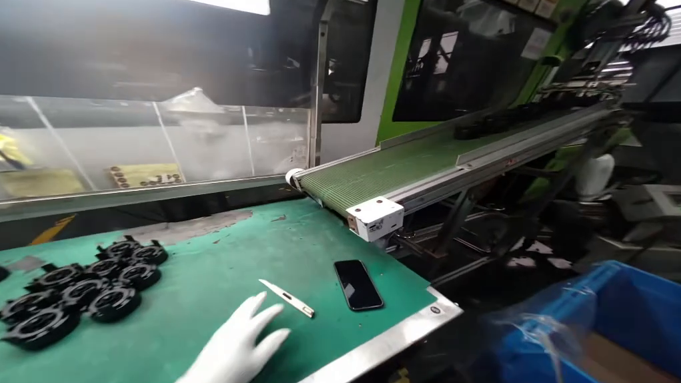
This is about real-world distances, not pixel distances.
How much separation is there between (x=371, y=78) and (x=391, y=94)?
14.9 centimetres

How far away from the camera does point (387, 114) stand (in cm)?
99.6

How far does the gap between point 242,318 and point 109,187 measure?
0.636 metres

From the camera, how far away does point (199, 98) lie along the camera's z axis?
56.0cm

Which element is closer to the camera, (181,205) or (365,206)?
(365,206)

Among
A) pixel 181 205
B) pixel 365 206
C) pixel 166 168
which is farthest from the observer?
pixel 181 205

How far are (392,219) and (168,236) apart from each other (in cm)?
68.0

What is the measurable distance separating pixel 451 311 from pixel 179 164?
873 mm

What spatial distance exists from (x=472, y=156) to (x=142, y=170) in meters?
0.925

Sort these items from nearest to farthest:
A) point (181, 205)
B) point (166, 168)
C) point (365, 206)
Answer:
point (365, 206), point (166, 168), point (181, 205)

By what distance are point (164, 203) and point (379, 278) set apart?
3.251 feet

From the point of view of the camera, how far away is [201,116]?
573mm

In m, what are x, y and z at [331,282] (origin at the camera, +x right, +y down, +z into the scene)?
(-0.023, 0.292, 0.490)

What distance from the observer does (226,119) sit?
0.607 meters

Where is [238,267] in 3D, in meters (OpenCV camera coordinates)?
(-0.264, 0.260, 0.502)

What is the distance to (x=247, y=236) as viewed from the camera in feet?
2.078

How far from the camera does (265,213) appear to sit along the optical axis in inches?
30.94

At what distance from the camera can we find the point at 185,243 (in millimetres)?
578

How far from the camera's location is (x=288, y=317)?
0.389 meters

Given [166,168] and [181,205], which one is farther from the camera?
[181,205]

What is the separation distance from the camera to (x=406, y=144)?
802 mm

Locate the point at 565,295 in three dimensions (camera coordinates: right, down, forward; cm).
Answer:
(51.8, 32.3, 52.3)
